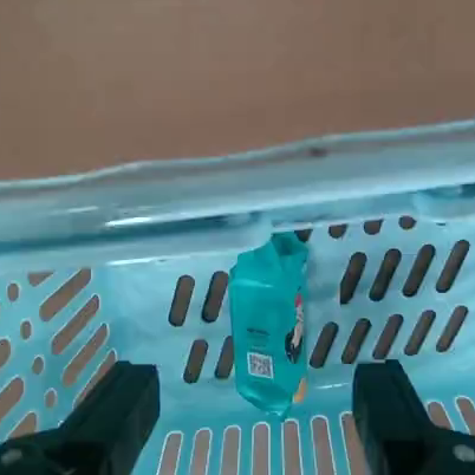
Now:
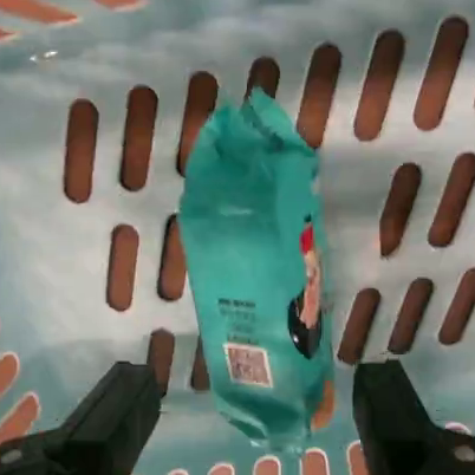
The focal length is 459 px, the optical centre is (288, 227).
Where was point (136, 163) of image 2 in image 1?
hidden
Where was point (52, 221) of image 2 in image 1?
[148, 272]
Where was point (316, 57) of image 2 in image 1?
hidden
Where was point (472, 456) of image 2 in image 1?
on the gripper
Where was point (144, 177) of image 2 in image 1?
hidden
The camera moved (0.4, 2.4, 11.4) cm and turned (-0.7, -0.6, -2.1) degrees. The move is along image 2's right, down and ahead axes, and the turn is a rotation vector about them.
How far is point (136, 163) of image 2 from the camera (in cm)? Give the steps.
In image 1: hidden, so can't triangulate
Depth ≈ 16.5 cm
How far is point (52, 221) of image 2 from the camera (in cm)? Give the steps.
In image 1: (148, 272)
Lens distortion: small
Corrected for the turn = (148, 272) rotated by (0.7, 0.6, 2.1) degrees = (152, 261)
Parallax in x = 152 - 52 = 100 px
Pixels from centre = 152 - 288 = -136 px
Depth = (focal length × move right - pixels from centre × move ahead) / parallax = (459 × 0.4 - (-136) × 11.4) / 100 = (183.6 - (-1550.4)) / 100 = 1734 / 100 = 17.3 cm
